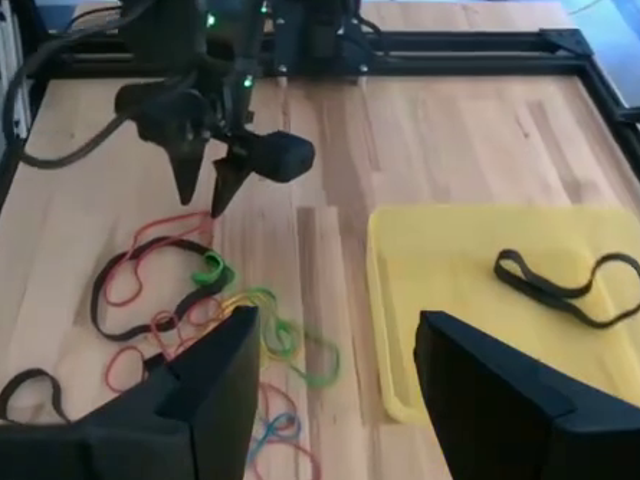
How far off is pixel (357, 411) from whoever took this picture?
39 centimeters.
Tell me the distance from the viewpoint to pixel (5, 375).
38 centimeters.
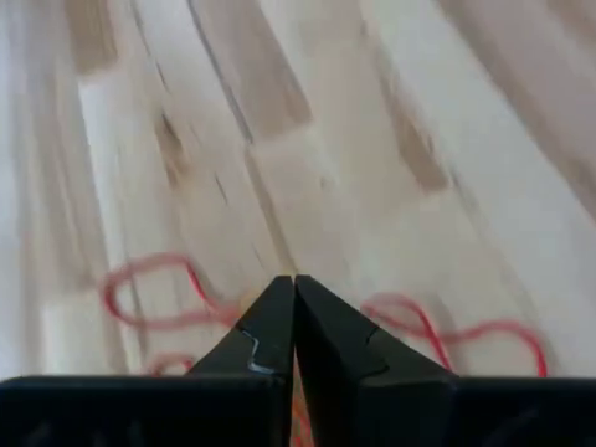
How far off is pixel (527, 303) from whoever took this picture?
17 centimeters.
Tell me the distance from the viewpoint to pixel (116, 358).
19 centimeters.
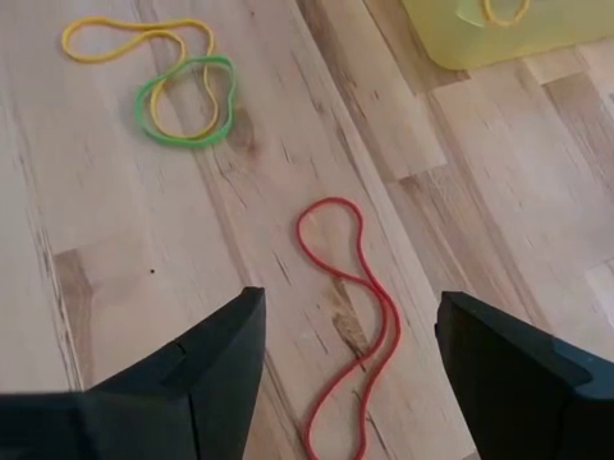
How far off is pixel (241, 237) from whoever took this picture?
22 centimeters.
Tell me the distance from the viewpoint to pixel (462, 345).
9 centimeters.
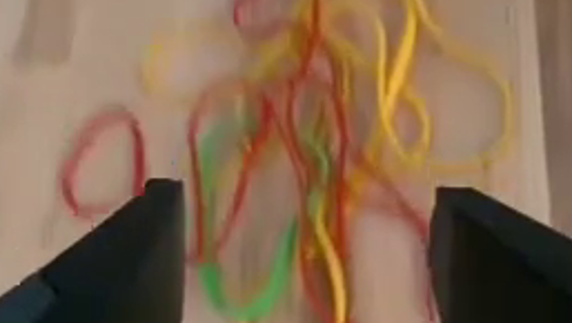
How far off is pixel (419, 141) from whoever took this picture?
23 centimeters.
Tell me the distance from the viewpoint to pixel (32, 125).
29 centimeters.
